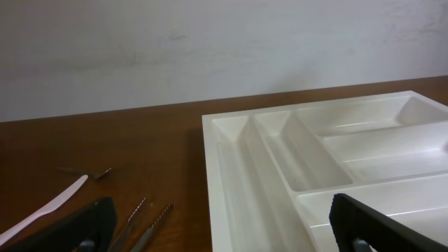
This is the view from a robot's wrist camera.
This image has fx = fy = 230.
> Am I, at my fingertips, closer than 700 mm to the tray located at 360,146? Answer yes or no.
Yes
